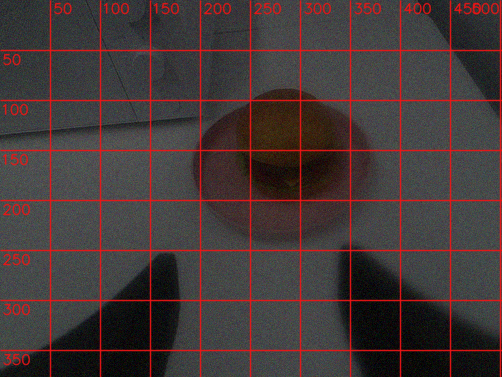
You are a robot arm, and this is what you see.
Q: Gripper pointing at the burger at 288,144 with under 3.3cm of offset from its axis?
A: no
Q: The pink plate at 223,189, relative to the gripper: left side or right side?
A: left
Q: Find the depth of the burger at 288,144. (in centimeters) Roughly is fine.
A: 38cm
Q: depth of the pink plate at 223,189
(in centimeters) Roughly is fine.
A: 46cm
